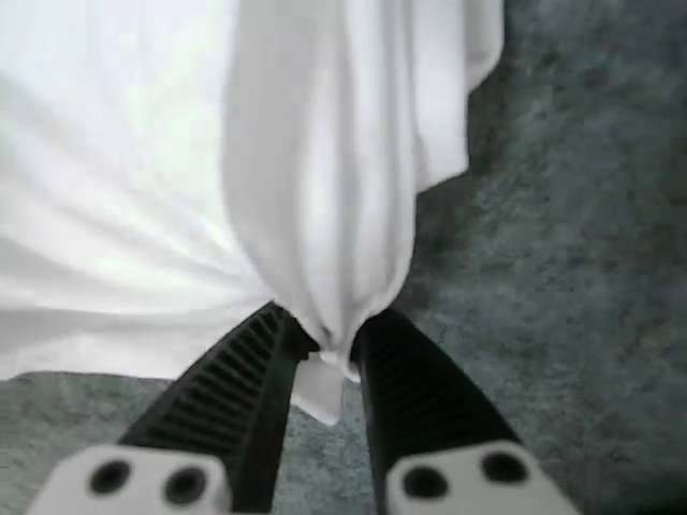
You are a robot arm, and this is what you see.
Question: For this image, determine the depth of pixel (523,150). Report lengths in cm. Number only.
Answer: 9.8

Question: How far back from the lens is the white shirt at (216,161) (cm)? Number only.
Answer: 10.6

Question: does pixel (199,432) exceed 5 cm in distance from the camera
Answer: Yes

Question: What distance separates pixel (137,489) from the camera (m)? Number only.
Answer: 0.070

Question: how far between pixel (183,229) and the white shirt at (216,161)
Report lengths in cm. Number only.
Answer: 2.1

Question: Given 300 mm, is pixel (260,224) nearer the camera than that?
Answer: Yes

